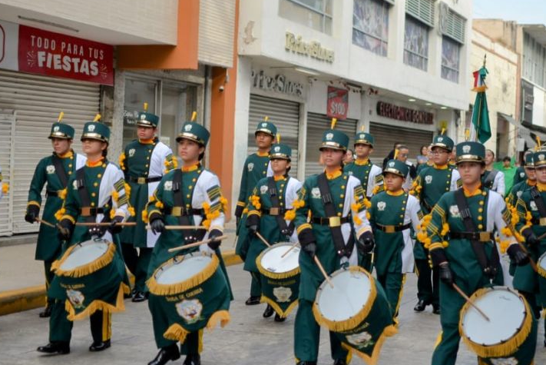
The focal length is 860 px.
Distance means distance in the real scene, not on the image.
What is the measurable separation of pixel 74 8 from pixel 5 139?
2.38 m

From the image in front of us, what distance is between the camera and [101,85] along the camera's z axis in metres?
15.8

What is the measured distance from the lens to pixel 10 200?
14.2 metres

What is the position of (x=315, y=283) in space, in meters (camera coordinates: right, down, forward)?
(0.35, 0.82, 7.08)

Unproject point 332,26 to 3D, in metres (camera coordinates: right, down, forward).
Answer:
(1.56, -4.06, 22.31)

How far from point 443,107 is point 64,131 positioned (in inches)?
1027

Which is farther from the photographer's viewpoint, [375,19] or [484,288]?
[375,19]

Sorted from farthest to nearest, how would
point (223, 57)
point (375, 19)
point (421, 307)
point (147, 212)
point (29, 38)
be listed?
1. point (375, 19)
2. point (223, 57)
3. point (29, 38)
4. point (421, 307)
5. point (147, 212)

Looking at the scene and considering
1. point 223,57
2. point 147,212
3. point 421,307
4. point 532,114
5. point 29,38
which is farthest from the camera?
point 532,114

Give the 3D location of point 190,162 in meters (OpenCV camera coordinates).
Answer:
(-0.71, -0.17, 7.53)

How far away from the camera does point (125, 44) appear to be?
16098mm

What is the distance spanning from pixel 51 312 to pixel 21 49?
24.2 ft

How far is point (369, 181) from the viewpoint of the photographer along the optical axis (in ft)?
35.0

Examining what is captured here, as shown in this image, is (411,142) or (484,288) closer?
(484,288)

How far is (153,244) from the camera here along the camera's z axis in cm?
1021

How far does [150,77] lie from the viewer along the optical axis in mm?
16940

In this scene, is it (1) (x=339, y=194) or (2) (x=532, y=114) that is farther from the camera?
(2) (x=532, y=114)

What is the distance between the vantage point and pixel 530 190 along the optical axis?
30.0 feet

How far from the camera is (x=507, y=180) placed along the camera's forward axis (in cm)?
2070

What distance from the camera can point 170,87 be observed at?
694 inches

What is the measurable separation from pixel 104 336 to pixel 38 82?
776 centimetres

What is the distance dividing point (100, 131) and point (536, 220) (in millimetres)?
4585

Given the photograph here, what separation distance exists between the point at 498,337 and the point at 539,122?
47113 mm
